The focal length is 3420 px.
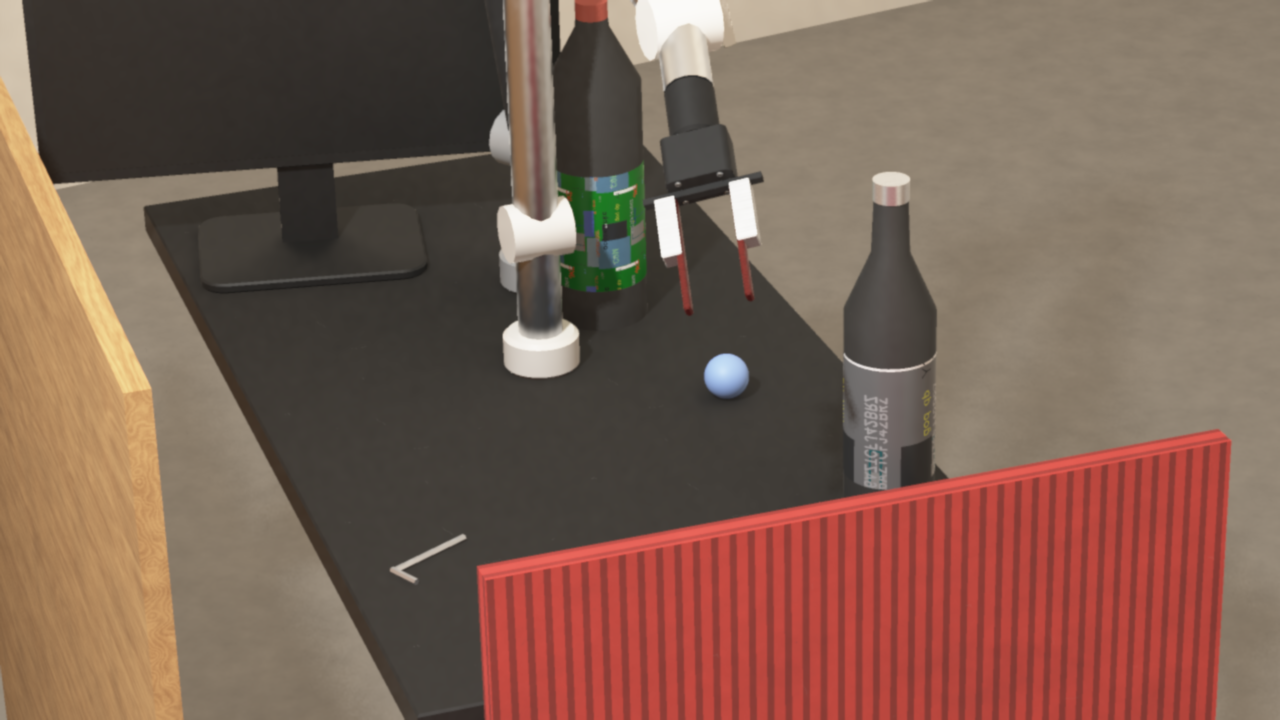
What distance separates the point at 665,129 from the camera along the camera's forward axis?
6143 millimetres

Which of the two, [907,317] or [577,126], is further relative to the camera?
[577,126]

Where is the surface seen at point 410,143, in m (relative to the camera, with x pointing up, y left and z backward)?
(0.211, 0.224, -3.334)

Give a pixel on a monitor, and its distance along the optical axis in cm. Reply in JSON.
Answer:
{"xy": [268, 113], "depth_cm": 330.0}

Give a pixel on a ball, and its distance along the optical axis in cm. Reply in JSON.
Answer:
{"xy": [726, 376], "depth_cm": 303.5}

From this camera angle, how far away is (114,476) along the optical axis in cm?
250.5

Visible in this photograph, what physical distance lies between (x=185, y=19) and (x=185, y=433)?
1920 millimetres

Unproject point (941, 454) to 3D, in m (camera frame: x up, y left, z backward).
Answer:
(-0.138, -0.439, -4.981)

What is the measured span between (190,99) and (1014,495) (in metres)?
1.20

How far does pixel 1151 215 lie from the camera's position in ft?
18.84

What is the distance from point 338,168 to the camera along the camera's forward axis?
6016 mm

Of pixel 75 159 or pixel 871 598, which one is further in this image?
pixel 75 159

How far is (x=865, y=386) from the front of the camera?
2.78m

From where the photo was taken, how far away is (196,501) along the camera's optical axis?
490.7 cm

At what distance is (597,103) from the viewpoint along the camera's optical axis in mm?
3094

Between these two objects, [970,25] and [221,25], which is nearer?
[221,25]

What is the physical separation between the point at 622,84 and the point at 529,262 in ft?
0.61

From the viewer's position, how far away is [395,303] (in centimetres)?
326.0

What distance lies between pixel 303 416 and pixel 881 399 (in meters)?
0.57
